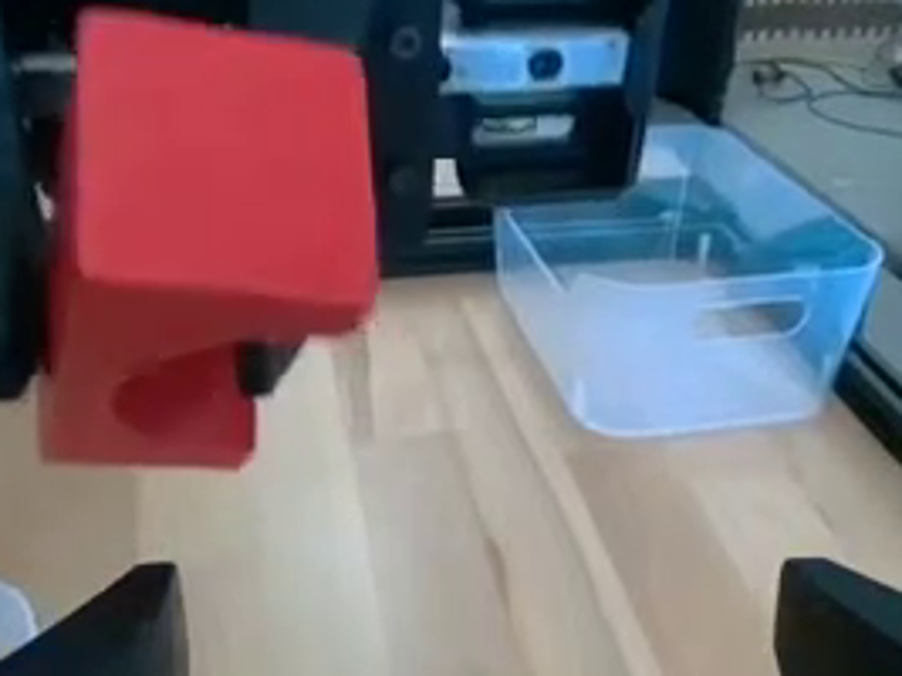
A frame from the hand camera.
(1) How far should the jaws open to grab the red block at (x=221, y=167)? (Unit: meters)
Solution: 0.030
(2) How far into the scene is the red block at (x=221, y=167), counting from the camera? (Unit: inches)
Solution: 4.2
